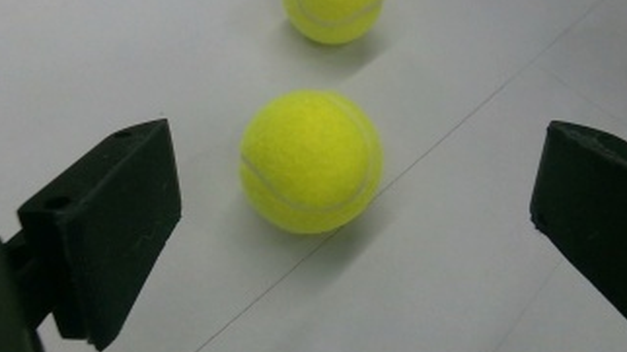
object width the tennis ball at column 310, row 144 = 0.06 m
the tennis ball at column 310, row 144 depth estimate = 0.17 m
